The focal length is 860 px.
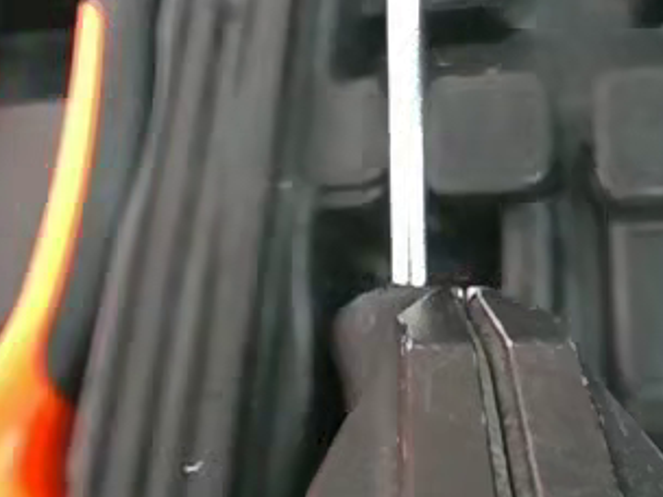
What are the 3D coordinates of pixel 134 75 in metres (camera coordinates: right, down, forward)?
(-0.029, -0.026, 0.131)

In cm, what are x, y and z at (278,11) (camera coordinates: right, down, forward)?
(-0.8, -3.5, 12.8)

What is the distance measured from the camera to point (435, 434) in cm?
6.5

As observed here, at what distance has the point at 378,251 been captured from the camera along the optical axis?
119 mm

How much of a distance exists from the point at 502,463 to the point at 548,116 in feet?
0.207

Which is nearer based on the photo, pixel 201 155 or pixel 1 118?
pixel 201 155

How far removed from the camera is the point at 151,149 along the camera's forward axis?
12.2 centimetres

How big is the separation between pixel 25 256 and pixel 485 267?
68mm

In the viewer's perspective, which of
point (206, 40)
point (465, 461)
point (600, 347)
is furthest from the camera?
point (206, 40)

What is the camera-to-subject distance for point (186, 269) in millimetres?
112

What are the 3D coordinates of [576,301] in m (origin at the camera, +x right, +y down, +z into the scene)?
(0.031, 0.007, 0.106)

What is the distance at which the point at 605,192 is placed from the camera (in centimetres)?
10.7

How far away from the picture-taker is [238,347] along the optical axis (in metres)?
0.105

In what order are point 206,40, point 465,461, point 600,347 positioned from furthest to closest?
1. point 206,40
2. point 600,347
3. point 465,461

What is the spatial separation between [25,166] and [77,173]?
0.76 inches

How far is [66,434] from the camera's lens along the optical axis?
11.2cm

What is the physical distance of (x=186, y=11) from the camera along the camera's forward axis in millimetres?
133

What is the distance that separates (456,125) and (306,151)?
21mm

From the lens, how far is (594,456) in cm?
6.4

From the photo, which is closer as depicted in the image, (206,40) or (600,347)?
(600,347)

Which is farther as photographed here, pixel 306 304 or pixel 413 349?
pixel 306 304

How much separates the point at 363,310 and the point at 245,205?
0.021 metres
